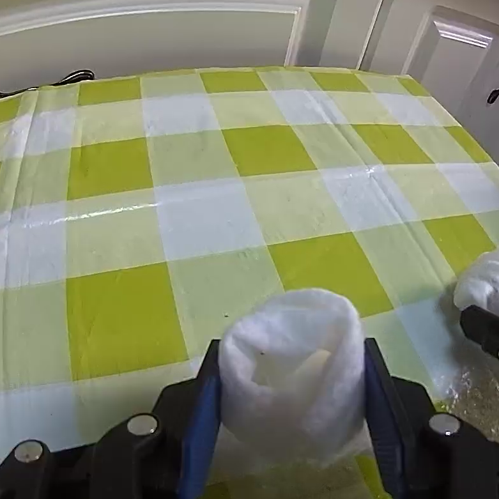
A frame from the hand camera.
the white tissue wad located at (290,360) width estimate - 1.6 in
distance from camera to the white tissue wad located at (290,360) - 4.4 in
